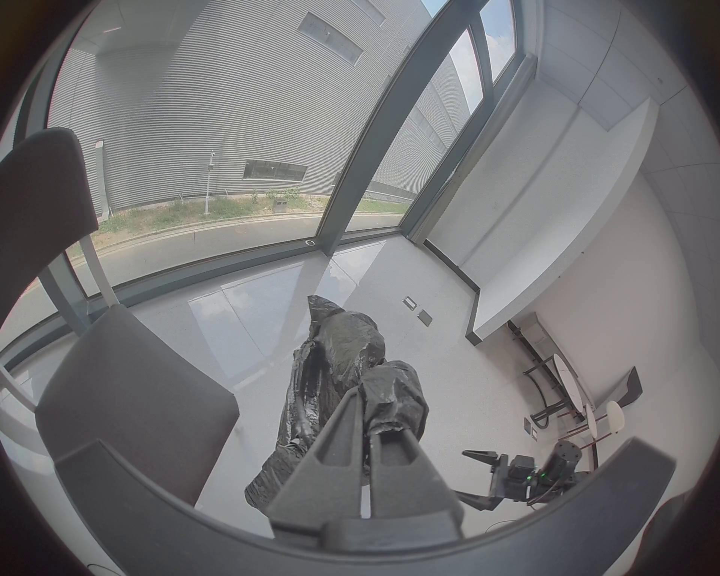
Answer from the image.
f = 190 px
Operator: What is the direct line distance between point x=436, y=313 and point x=459, y=360 in m? Roughly is fine. Tell me briefly.
Robot: Point x=436, y=313 and point x=459, y=360 are 0.4 m apart.
Operator: What is the direct line distance between point x=473, y=211 and point x=471, y=153 in m? Roughly is fine. Tell me briefly.
Robot: Point x=473, y=211 and point x=471, y=153 are 0.7 m apart.
Operator: What is the direct line distance between point x=238, y=318 and point x=365, y=228 in m? Roughly is fine. Tell me briefly.
Robot: Point x=238, y=318 and point x=365, y=228 are 1.5 m apart.
Operator: Has point x=473, y=211 got more than 1.4 m of space between it and the camera?
Robot: Yes.
